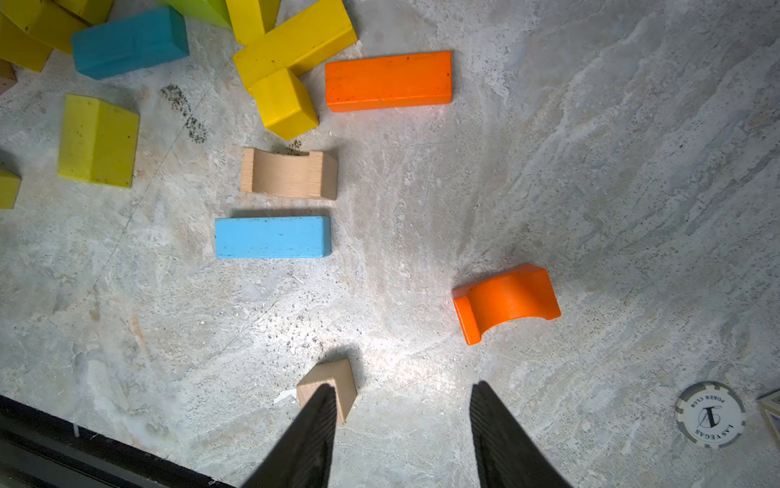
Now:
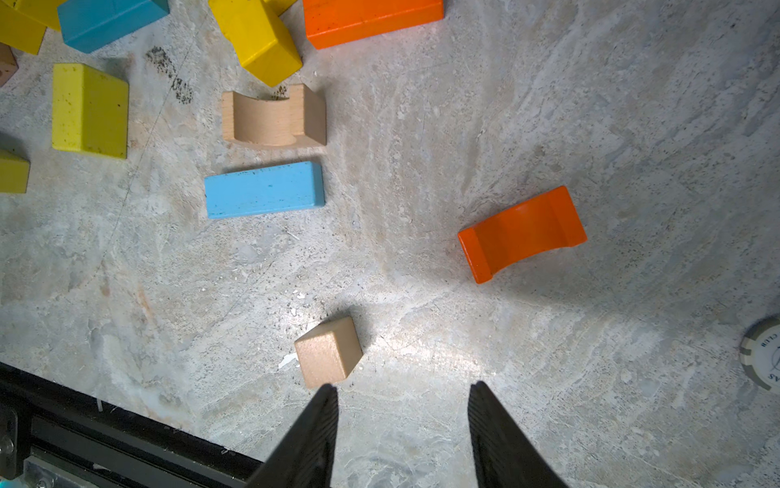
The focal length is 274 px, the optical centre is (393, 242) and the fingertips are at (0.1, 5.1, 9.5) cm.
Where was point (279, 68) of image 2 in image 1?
[298, 128]
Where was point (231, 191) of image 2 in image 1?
[242, 235]
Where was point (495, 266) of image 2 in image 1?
[482, 326]
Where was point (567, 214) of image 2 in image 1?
[545, 291]
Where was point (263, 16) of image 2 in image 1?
[289, 85]
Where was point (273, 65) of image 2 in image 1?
[293, 127]
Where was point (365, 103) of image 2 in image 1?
[375, 166]
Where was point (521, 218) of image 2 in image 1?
[506, 287]
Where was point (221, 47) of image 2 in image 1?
[239, 95]
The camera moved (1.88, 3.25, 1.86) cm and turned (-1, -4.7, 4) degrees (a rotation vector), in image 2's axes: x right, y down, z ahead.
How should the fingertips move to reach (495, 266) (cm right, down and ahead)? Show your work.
Match in image 1: (482, 326)
Lens distortion: small, but non-square pixels can throw off triangulation
Estimated depth: about 15.8 cm
Right of the camera = (x - centre x) * depth / focal length = (495 - 393) * 15.8 / 274 = 5.9 cm
Down from the camera = (y - centre y) * depth / focal length = (266 - 242) * 15.8 / 274 = 1.4 cm
From the fingertips = (right, down, depth) - fingertips = (5.9, 1.4, 15.8) - (0.1, 5.1, 9.5) = (5.8, -3.7, 6.3) cm
Between the fingers? no
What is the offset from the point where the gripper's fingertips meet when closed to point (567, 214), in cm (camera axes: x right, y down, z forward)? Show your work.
Match in image 1: (545, 291)
Lens distortion: small, but non-square pixels can throw off triangulation
Estimated depth: about 14.2 cm
Right of the camera: about 9.0 cm
Down from the camera: about -1.3 cm
From the fingertips = (right, down, depth) - fingertips = (9.0, -1.3, 14.2) - (0.1, 5.1, 9.5) = (8.9, -6.4, 4.7) cm
Between the fingers? no
